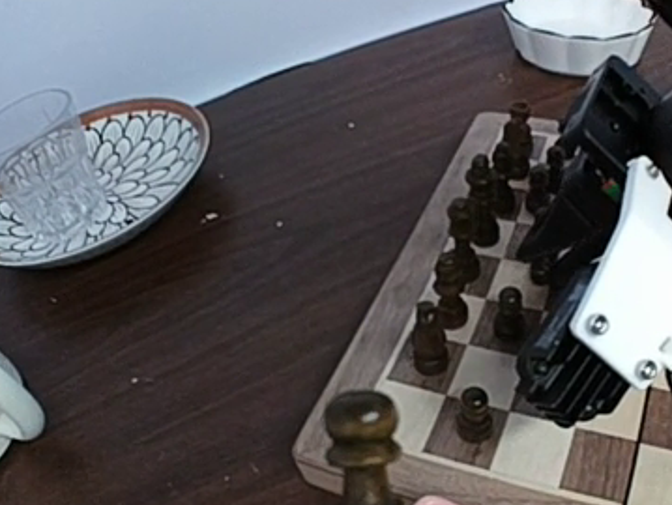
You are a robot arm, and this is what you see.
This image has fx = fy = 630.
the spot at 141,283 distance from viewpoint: 40.6 cm.
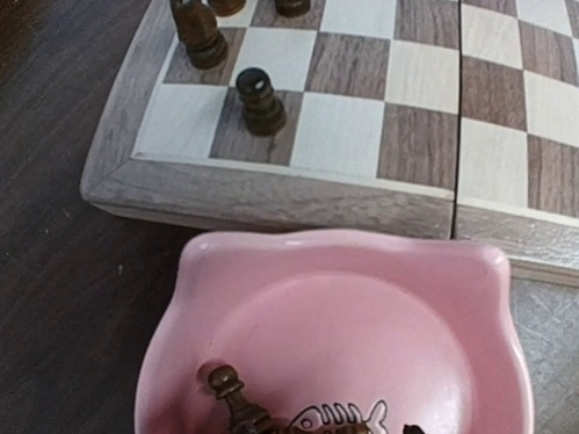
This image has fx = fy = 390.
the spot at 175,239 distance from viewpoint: 16.0 cm.
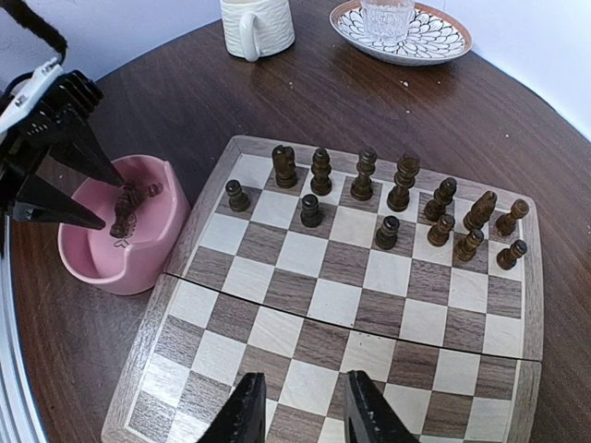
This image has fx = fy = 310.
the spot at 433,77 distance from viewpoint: 35.5 cm.
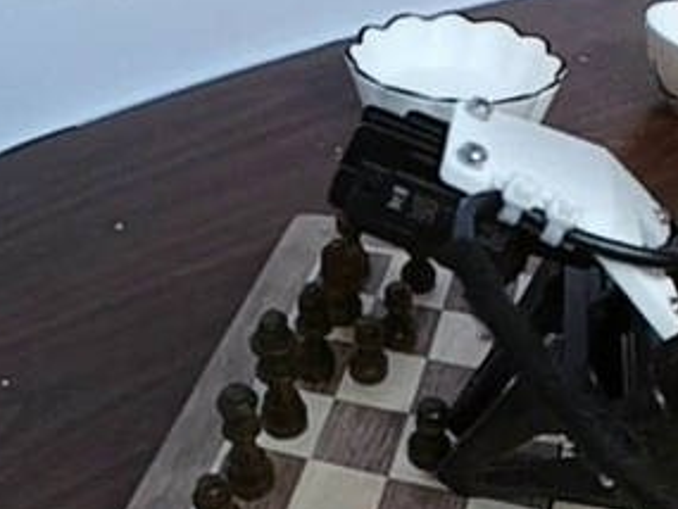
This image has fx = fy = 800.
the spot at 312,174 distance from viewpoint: 47.8 cm.
